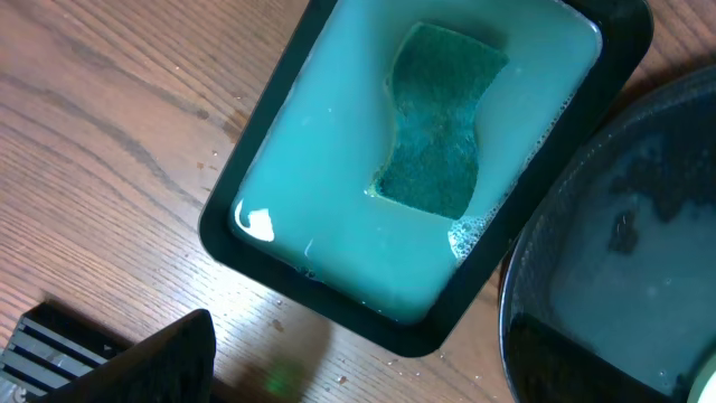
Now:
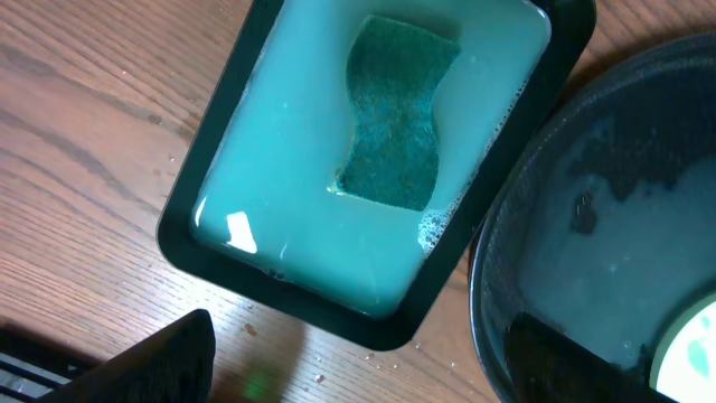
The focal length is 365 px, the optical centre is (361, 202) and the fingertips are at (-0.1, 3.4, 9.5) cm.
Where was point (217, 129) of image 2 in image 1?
[263, 126]
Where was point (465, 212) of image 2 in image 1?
[501, 223]
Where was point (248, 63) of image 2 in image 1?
[297, 63]
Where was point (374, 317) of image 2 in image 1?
[401, 322]
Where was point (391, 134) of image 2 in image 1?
[432, 141]
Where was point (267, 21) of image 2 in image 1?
[318, 24]
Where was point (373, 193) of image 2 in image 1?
[410, 198]
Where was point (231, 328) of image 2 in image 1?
[259, 322]
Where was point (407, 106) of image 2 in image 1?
[450, 113]
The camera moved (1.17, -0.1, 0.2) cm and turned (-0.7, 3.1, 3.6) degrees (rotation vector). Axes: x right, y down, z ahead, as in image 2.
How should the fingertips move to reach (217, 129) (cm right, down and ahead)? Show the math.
In image 1: (263, 126)
Lens distortion: small
Corrected for the turn = (263, 126) rotated by (0.7, -3.1, -3.6) degrees = (236, 127)
Disparity in x = 236 - 217 = 19 px
Pixels from centre = 236 - 361 = -125 px
Depth = (focal length * move right - pixels from centre * move ahead) / disparity = (365 * 1.17 - (-125) * 0.2) / 19 = (427.05 - (-25)) / 19 = 452.05 / 19 = 23.8 cm
Right of the camera = (x - centre x) * depth / focal length = (217 - 361) * 23.8 / 365 = -9.4 cm
Down from the camera = (y - centre y) * depth / focal length = (129 - 202) * 23.8 / 365 = -4.8 cm
From the fingertips = (right, down, depth) - fingertips = (-9.4, -4.8, 23.8) - (-0.1, 3.4, 9.5) = (-9.3, -8.2, 14.3) cm
Would closing now pinch that exact spot? no
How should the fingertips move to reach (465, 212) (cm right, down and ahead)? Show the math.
In image 1: (501, 223)
Lens distortion: small
Corrected for the turn = (501, 223) rotated by (0.7, -3.1, -3.6) degrees = (480, 210)
Disparity in x = 480 - 465 = 15 px
Pixels from centre = 480 - 361 = 119 px
Depth = (focal length * move right - pixels from centre * move ahead) / disparity = (365 * 1.17 - 119 * 0.2) / 15 = (427.05 - 23.8) / 15 = 403.25 / 15 = 26.9 cm
Right of the camera = (x - centre x) * depth / focal length = (465 - 361) * 26.9 / 365 = 7.7 cm
Down from the camera = (y - centre y) * depth / focal length = (212 - 202) * 26.9 / 365 = 0.7 cm
From the fingertips = (right, down, depth) - fingertips = (7.7, 0.7, 26.9) - (-0.1, 3.4, 9.5) = (7.8, -2.7, 17.4) cm
Would closing now pinch that exact spot? no
